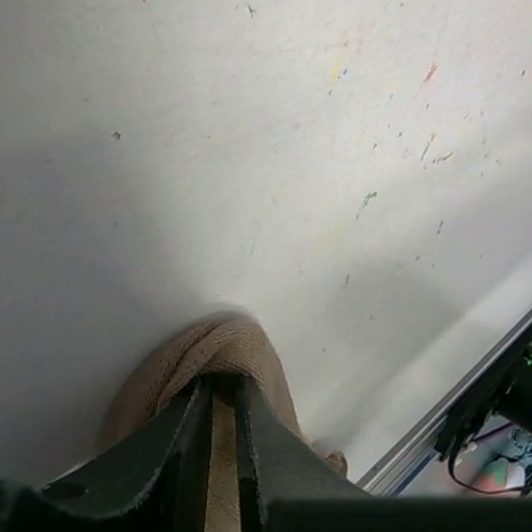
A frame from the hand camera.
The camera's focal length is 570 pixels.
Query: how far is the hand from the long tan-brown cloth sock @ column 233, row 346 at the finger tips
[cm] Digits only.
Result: 1.1
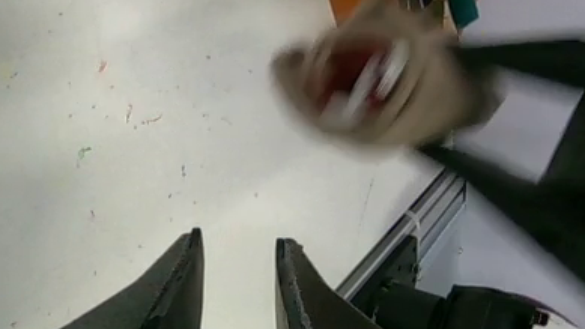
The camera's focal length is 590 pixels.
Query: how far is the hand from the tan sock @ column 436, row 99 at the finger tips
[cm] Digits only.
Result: 7.8
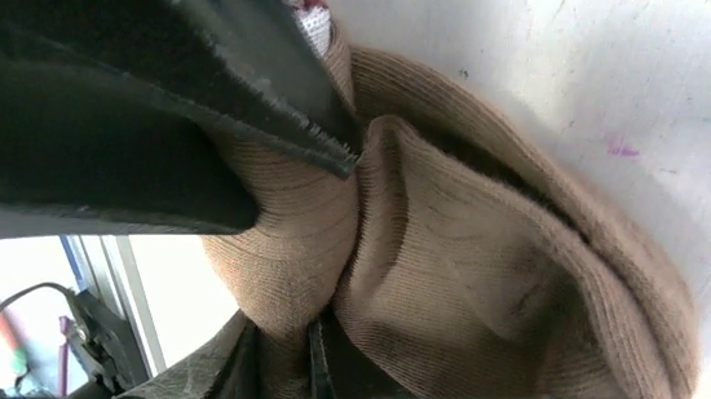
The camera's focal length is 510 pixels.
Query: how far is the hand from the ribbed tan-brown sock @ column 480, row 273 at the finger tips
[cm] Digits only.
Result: 6.1
